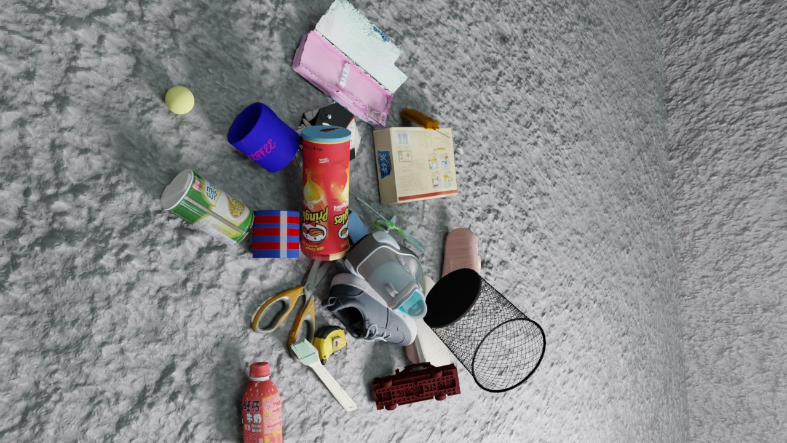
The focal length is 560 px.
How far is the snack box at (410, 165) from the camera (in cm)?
120.6
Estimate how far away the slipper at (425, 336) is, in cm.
120.8
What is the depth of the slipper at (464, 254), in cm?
129.9
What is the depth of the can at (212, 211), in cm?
83.9
